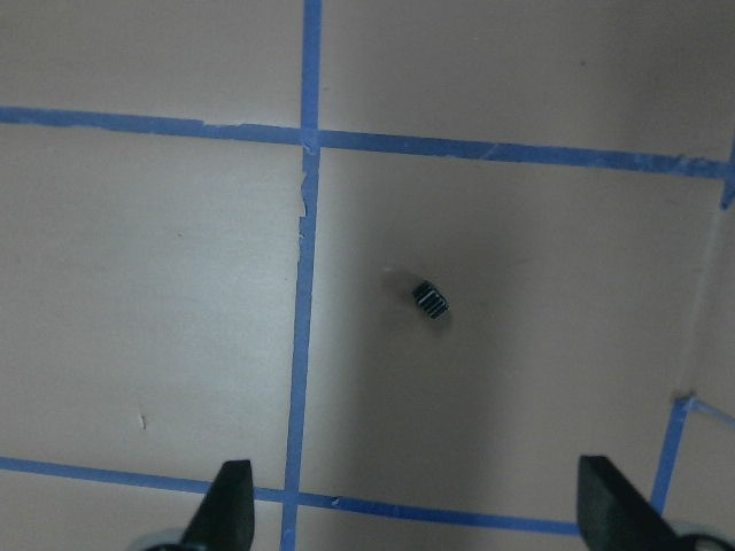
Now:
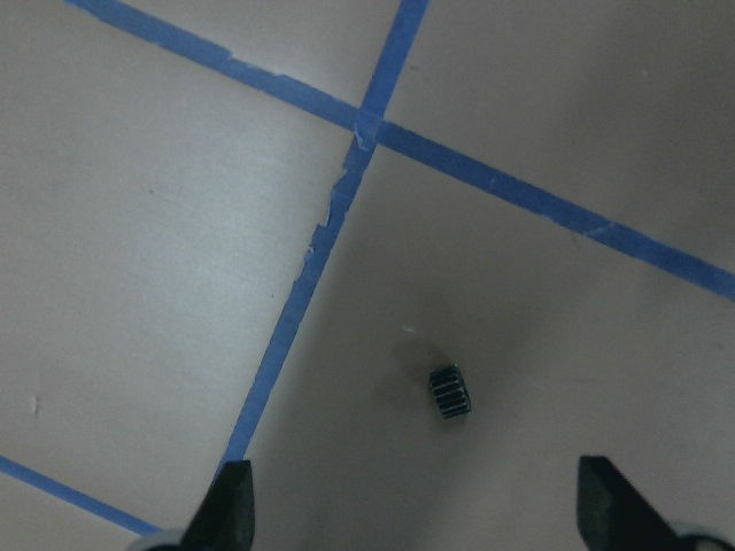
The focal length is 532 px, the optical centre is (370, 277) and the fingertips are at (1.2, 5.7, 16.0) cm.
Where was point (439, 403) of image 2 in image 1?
[427, 311]
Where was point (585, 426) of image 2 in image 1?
[537, 295]
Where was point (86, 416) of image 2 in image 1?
[182, 417]
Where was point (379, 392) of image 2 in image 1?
[383, 321]
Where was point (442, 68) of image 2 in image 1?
[345, 82]
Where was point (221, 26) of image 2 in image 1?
[191, 107]
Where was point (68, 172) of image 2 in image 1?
[117, 240]
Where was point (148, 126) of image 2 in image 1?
[163, 190]
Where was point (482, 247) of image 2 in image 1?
[416, 192]
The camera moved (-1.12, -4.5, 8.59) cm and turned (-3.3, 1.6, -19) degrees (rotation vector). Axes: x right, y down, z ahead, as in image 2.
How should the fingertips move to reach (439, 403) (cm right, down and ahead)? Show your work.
In image 1: (427, 311)
Lens distortion: small
Corrected for the turn = (427, 311) rotated by (3.3, -1.6, 19) degrees = (403, 295)
Shift in y = 295 - 403 = -108 px
Pixels from centre = 295 - 277 = 18 px
Depth = (focal length * move down - pixels from centre * move ahead) / shift = (532 * (-4.5) - 18 * 8.59) / (-108) = (-2394 - 154.62) / (-108) = -2548.62 / (-108) = 23.6 cm
Right of the camera = (x - centre x) * depth / focal length = (439 - 370) * 23.6 / 532 = 3.1 cm
Down from the camera = (y - centre y) * depth / focal length = (403 - 277) * 23.6 / 532 = 5.6 cm
Offset = (right, down, depth) - fingertips = (3.1, 5.6, 23.6) - (1.2, 5.7, 16.0) = (1.9, -0.1, 7.6) cm
If I closed now, would that point be between the fingertips? no
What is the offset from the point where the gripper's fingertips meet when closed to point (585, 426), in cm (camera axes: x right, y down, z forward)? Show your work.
In image 1: (537, 295)
Lens distortion: small
Corrected for the turn = (537, 295) rotated by (3.3, -1.6, 19) degrees = (511, 315)
Shift in y = 315 - 426 = -111 px
Pixels from centre = 315 - 277 = 38 px
Depth = (focal length * move down - pixels from centre * move ahead) / shift = (532 * (-4.5) - 38 * 8.59) / (-111) = (-2394 - 326.42) / (-111) = -2720.42 / (-111) = 24.5 cm
Right of the camera = (x - centre x) * depth / focal length = (585 - 370) * 24.5 / 532 = 9.9 cm
Down from the camera = (y - centre y) * depth / focal length = (426 - 277) * 24.5 / 532 = 6.9 cm
Offset = (right, down, depth) - fingertips = (9.9, 6.9, 24.5) - (1.2, 5.7, 16.0) = (8.7, 1.2, 8.5) cm
If I closed now, would that point be between the fingertips? no
